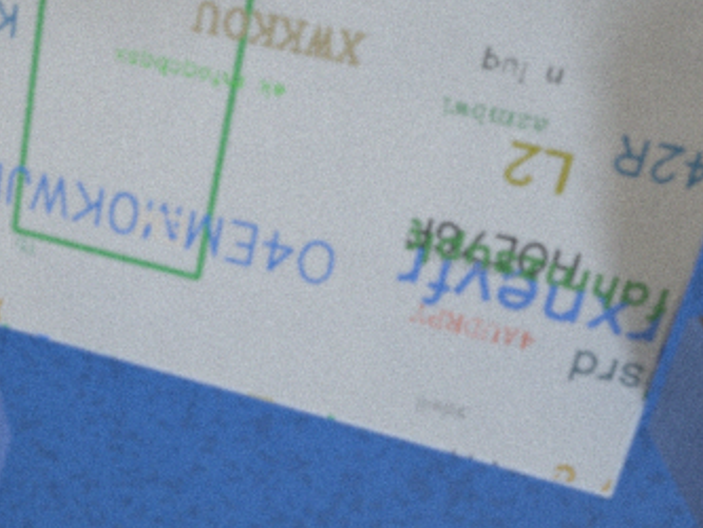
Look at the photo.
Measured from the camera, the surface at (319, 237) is 111 millimetres away.
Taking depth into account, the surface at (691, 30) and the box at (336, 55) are 39 millimetres apart.
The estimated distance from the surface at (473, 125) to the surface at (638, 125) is 18 millimetres.
